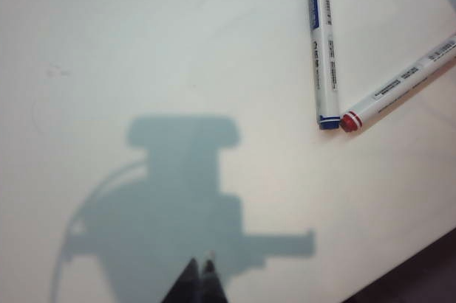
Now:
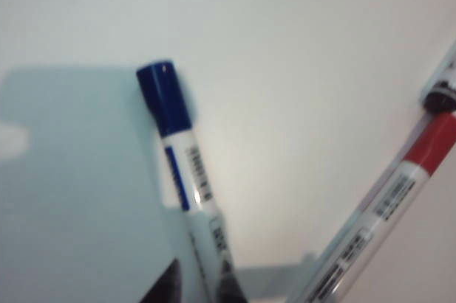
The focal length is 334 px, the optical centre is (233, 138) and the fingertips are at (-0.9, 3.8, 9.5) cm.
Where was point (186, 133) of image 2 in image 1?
out of view
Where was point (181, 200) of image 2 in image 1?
[314, 23]
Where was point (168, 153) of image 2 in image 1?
out of view
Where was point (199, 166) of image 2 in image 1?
[328, 6]
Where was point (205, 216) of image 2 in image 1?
[326, 31]
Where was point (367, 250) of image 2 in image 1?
[418, 75]
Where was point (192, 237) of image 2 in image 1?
[315, 44]
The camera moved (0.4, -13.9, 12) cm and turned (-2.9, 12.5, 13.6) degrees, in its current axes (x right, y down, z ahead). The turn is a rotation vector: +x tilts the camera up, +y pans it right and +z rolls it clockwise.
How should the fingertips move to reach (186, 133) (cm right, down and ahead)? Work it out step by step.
Same point in image 1: out of view, so can't triangulate
Estimated depth: about 14.7 cm
Right of the camera = (x - centre x) * depth / focal length = (186 - 233) * 14.7 / 334 = -2.1 cm
Down from the camera = (y - centre y) * depth / focal length = (133 - 138) * 14.7 / 334 = -0.2 cm
From the fingertips = (right, down, depth) - fingertips = (-2.1, -0.2, 14.7) - (-0.9, 3.8, 9.5) = (-1.2, -4.0, 5.2) cm
Is that point where the fingertips would close? no
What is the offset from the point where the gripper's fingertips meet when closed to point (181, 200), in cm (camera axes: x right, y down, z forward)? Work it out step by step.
Same point in image 1: (314, 23)
Lens distortion: small
Corrected for the turn = (314, 23) rotated by (2.9, -12.5, -13.6) degrees = (210, -1)
Parallax in y = -1 - 200 = -201 px
Pixels from centre = -1 - 138 = -139 px
Depth = (focal length * move down - pixels from centre * move ahead) / parallax = (334 * (-13.9) - (-139) * 12) / (-201) = (-4642.6 - (-1668)) / (-201) = -2974.6 / (-201) = 14.8 cm
Right of the camera = (x - centre x) * depth / focal length = (181 - 233) * 14.8 / 334 = -2.3 cm
Down from the camera = (y - centre y) * depth / focal length = (200 - 138) * 14.8 / 334 = 2.7 cm
From the fingertips = (right, down, depth) - fingertips = (-2.3, 2.7, 14.8) - (-0.9, 3.8, 9.5) = (-1.4, -1.1, 5.3) cm
Is that point where the fingertips would close? no
